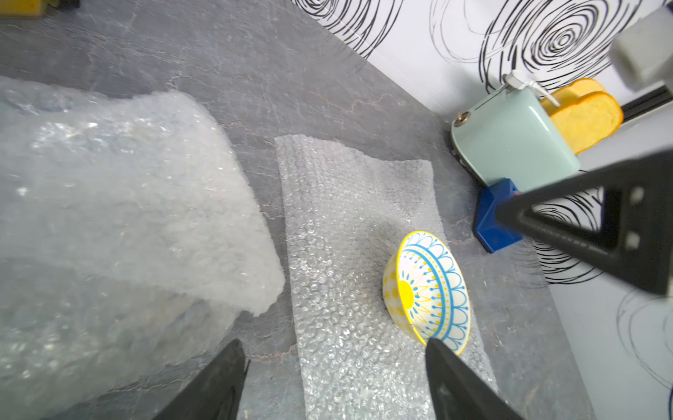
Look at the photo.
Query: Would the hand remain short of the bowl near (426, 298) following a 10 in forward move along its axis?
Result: No
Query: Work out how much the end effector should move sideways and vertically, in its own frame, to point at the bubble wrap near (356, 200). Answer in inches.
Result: right by 1.1; down by 1.4
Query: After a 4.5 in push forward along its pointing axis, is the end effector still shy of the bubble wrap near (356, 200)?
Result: Yes
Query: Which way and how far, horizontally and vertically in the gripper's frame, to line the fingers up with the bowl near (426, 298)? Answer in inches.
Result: right by 4.3; down by 4.8
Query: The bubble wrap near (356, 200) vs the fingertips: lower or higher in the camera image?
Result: Higher
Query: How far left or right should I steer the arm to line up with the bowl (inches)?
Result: right by 4.3
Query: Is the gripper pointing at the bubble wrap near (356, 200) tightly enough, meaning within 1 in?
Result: No
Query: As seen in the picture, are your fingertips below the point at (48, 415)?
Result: No
